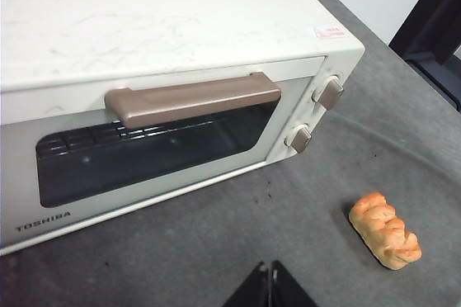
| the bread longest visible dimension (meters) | 0.10 |
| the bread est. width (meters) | 0.06 |
